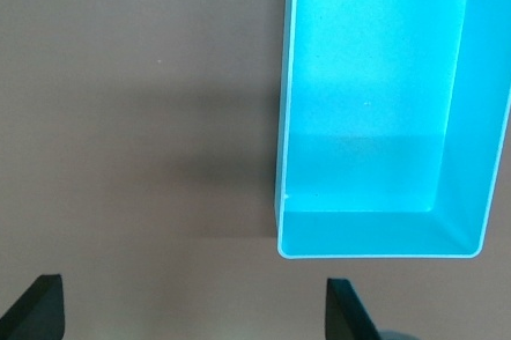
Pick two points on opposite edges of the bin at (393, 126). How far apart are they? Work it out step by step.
True size ≈ 24.6 cm
Edges: (280, 110), (508, 117)
Size in pixels = √((508 − 280)² + (117 − 110)²) = 228 px
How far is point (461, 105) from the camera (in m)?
0.550
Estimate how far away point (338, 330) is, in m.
0.129
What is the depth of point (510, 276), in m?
0.644
